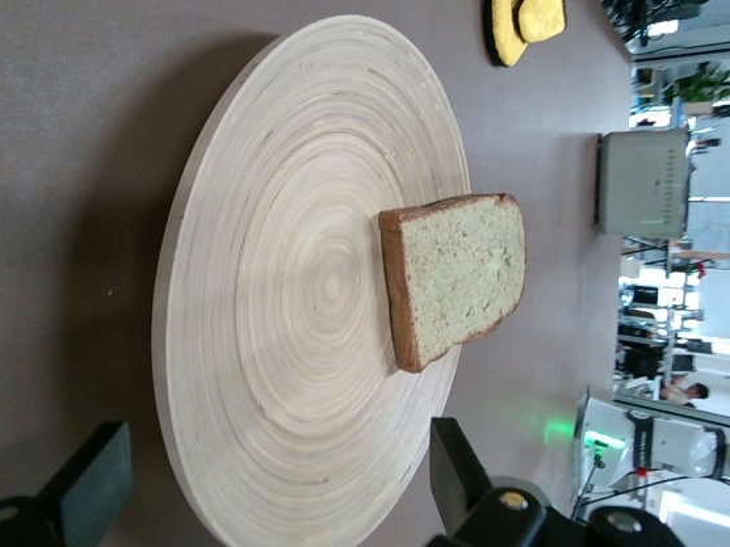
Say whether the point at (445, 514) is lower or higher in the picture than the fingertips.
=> In the picture, the point at (445, 514) appears lower than the fingertips.
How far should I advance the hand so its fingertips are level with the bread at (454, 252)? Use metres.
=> About 0.212 meters.
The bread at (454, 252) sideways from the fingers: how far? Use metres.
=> Approximately 0.113 meters right.
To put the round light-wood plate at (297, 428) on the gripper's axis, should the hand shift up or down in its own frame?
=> The gripper should go down.
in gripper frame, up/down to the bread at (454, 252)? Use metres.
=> The bread at (454, 252) is 0.033 meters up.
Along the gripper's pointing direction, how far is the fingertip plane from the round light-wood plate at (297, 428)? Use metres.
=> Close to 0.117 meters.
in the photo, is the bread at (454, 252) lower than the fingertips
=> No.
